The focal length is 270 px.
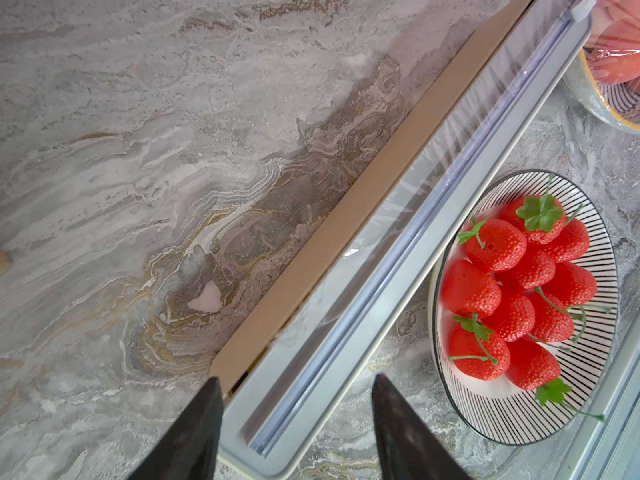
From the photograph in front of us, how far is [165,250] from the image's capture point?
16.4 centimetres

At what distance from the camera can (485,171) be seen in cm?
17.6

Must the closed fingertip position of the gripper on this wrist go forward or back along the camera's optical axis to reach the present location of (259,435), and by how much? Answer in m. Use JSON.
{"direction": "forward", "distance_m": 0.032}

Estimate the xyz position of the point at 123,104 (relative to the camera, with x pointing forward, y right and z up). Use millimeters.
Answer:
(153, -120, 77)

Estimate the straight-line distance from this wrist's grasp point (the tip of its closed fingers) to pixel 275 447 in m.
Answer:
0.058

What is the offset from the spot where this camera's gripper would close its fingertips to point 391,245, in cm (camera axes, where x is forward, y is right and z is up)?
(5.3, 4.6, 4.6)

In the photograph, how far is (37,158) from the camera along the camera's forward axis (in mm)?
138

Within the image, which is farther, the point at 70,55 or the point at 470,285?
the point at 470,285

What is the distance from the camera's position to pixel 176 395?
16.9 cm

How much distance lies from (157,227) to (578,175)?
40.4 centimetres

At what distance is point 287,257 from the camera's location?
194 millimetres

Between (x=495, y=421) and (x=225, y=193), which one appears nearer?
(x=225, y=193)

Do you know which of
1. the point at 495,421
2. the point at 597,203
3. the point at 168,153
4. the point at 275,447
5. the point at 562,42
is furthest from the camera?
the point at 597,203

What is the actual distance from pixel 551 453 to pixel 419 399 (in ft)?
0.597

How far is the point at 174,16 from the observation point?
161 mm

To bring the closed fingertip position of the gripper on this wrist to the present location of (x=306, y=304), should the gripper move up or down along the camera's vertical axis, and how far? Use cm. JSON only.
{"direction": "up", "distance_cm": 1.9}

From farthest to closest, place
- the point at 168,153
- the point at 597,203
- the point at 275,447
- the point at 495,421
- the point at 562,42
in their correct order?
the point at 597,203
the point at 495,421
the point at 562,42
the point at 168,153
the point at 275,447

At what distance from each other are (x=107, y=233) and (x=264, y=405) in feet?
0.427

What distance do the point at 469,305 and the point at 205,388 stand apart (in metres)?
0.189

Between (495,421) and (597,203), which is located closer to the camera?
(495,421)

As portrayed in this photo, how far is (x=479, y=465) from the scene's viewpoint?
0.874ft

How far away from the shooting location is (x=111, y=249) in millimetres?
153

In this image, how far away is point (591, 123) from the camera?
12.30 inches

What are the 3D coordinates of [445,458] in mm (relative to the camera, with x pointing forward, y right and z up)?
(64, 28, -46)

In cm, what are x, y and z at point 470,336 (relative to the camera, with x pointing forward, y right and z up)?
(21.5, 11.2, -6.8)

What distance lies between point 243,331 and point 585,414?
14.95 inches

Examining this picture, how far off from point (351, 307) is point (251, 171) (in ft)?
0.353
